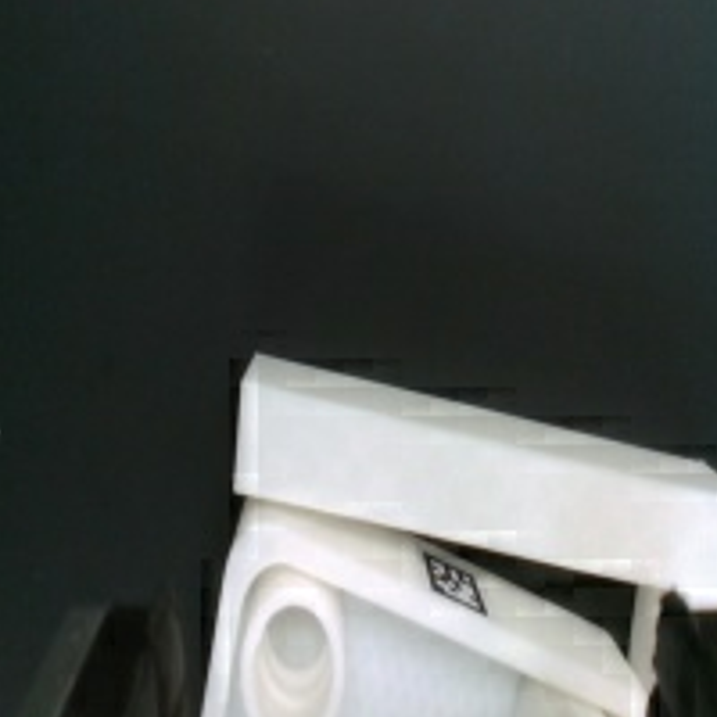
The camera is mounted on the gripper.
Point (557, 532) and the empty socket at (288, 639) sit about 9.3 centimetres from each other.
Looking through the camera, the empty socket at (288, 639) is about 19.8 centimetres away.
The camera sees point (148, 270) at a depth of 19.9 centimetres.
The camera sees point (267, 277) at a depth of 20.1 centimetres.
